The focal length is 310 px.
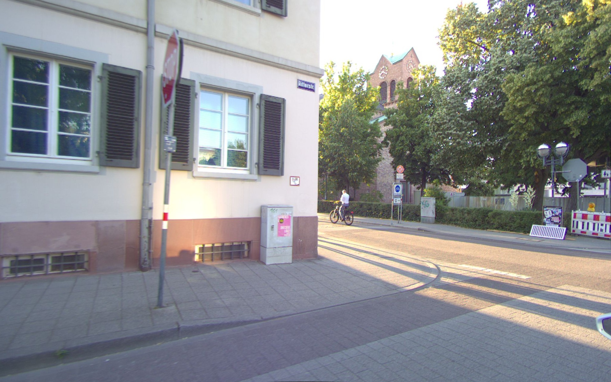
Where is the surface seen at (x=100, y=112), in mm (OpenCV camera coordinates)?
(-3365, -1263, 5077)

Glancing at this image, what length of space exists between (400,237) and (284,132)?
6341 millimetres

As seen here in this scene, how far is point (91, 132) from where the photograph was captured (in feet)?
16.7

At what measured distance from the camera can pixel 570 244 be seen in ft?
33.5

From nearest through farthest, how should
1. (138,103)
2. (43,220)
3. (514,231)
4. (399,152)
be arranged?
(43,220) → (138,103) → (514,231) → (399,152)

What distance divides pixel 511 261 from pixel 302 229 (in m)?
4.91

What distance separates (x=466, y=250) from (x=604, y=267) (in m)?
2.84

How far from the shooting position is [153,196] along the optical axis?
555 cm

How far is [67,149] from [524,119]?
18.1m

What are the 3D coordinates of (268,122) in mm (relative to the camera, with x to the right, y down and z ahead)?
(-821, -1436, 6588)

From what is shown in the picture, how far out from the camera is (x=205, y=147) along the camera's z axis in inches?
263

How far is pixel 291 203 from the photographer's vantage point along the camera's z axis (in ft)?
23.0

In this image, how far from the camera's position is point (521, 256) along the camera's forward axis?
771 centimetres

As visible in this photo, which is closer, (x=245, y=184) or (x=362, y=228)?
(x=245, y=184)

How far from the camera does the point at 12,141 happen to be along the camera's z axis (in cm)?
515

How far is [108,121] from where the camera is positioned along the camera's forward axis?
5.15m

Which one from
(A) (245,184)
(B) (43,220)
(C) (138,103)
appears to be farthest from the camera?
(A) (245,184)

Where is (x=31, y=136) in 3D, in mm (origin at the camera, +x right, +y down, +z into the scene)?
(-4486, -883, 5089)

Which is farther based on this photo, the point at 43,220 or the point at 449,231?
the point at 449,231

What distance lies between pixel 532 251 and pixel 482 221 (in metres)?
7.66

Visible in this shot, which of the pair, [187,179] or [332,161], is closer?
[187,179]

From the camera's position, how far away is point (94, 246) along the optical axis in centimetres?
509

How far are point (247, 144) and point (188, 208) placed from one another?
1.76 metres
